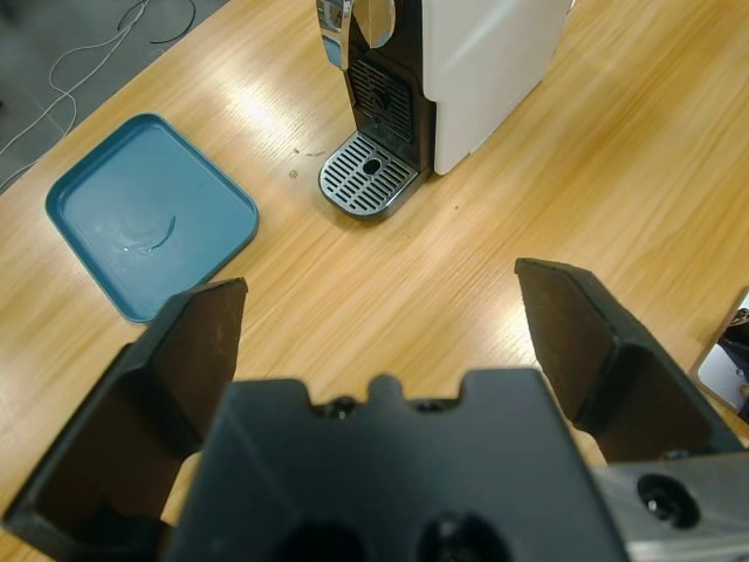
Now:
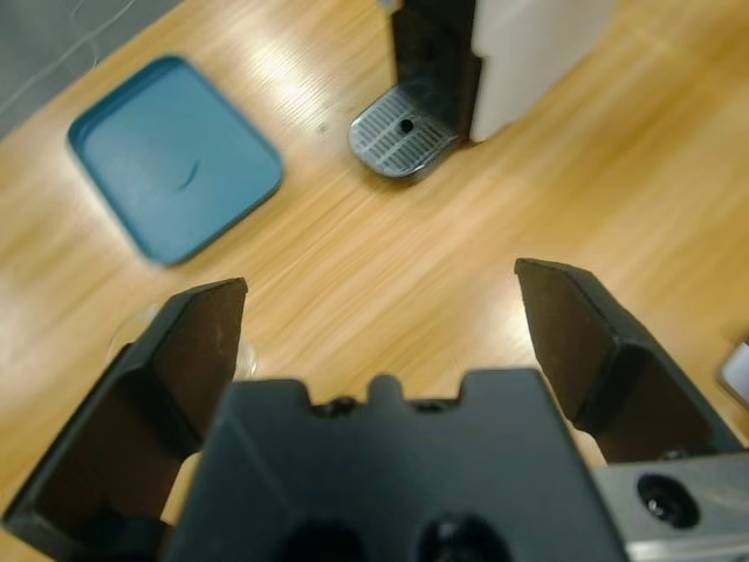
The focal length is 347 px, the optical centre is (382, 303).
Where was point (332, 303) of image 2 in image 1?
[315, 342]
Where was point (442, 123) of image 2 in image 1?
[406, 161]
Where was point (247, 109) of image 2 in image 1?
[220, 161]
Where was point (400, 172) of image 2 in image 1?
[370, 210]
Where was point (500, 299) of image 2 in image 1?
[475, 323]
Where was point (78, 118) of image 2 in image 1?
[59, 181]
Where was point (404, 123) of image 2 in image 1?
[371, 163]
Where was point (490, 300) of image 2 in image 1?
[468, 324]
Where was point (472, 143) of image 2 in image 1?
[436, 177]
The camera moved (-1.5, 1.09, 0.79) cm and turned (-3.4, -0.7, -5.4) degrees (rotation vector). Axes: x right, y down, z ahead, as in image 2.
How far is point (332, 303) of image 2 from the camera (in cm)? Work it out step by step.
In image 1: (315, 342)
Lens distortion: small
Corrected for the turn = (315, 342) rotated by (3.4, 0.7, 5.4) degrees = (317, 315)
Disparity in x = 317 - 332 = -15 px
Pixels from centre = 317 - 382 = -65 px
Depth = (focal length * move right - pixels from centre * move ahead) / disparity = (347 * (-1.5) - (-65) * 0.79) / (-15) = (-520.5 - (-51.35)) / (-15) = -469.15 / (-15) = 31.3 cm
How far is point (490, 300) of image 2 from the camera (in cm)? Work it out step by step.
In image 1: (468, 324)
Lens distortion: small
Corrected for the turn = (468, 324) rotated by (3.4, 0.7, 5.4) degrees = (471, 312)
Disparity in x = 471 - 490 = -19 px
Pixels from centre = 471 - 382 = 89 px
Depth = (focal length * move right - pixels from centre * move ahead) / disparity = (347 * (-1.5) - 89 * 0.79) / (-19) = (-520.5 - 70.31) / (-19) = -590.81 / (-19) = 31.1 cm
